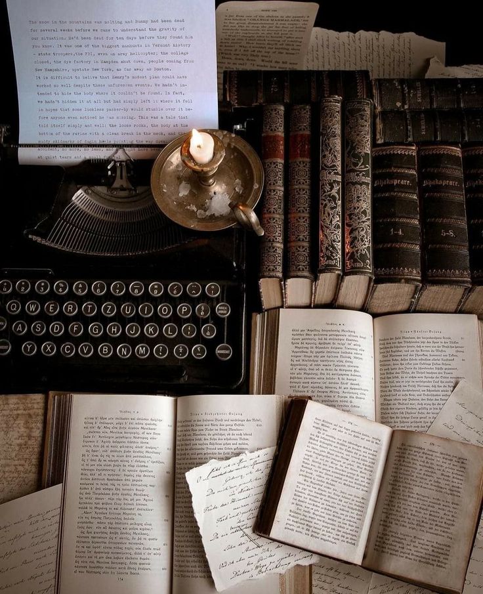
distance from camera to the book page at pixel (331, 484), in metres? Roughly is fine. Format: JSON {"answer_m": 0.74}
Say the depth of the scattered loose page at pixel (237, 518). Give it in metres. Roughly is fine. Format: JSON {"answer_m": 0.74}
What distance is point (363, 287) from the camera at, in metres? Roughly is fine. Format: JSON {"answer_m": 0.78}
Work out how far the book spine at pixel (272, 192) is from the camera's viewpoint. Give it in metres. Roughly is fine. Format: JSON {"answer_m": 0.77}
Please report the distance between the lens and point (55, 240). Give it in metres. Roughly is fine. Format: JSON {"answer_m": 0.78}
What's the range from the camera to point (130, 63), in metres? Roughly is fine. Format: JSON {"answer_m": 0.75}
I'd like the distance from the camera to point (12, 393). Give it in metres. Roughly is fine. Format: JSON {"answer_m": 0.79}
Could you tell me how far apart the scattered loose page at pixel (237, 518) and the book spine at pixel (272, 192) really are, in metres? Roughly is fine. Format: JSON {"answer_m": 0.31}
